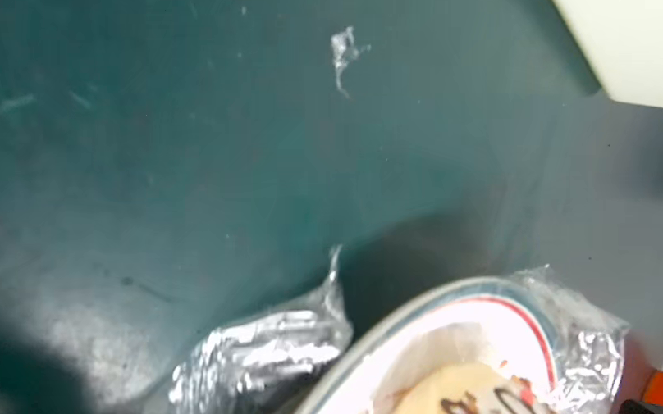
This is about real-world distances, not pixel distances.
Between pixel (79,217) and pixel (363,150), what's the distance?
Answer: approximately 2.8 inches
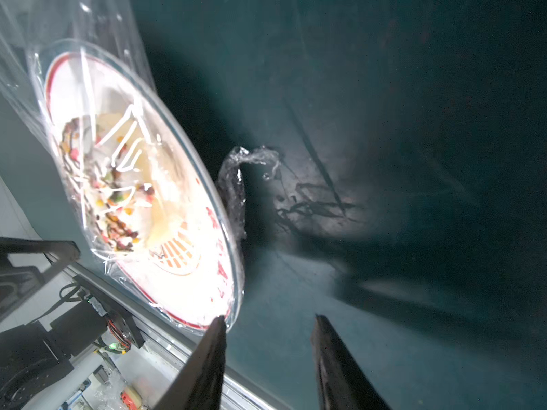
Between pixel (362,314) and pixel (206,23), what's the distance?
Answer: approximately 5.1 inches
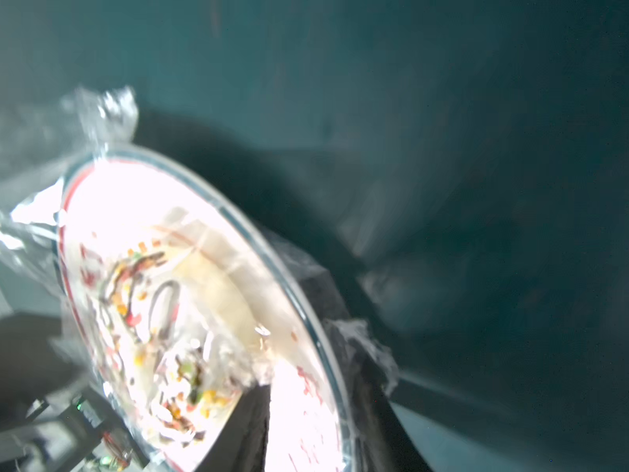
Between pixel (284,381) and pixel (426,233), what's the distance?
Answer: approximately 2.4 inches
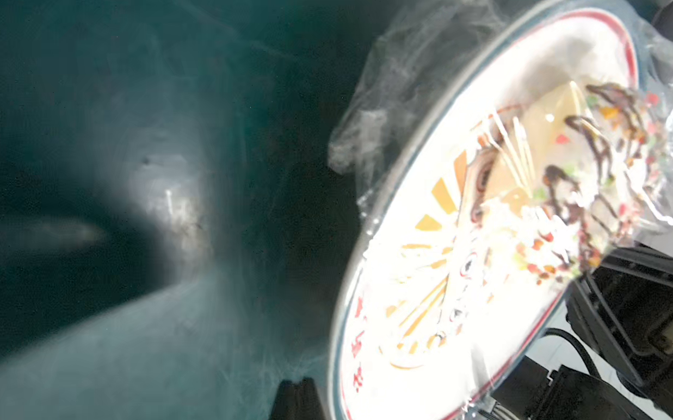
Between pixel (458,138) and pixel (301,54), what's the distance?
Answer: approximately 2.0 inches
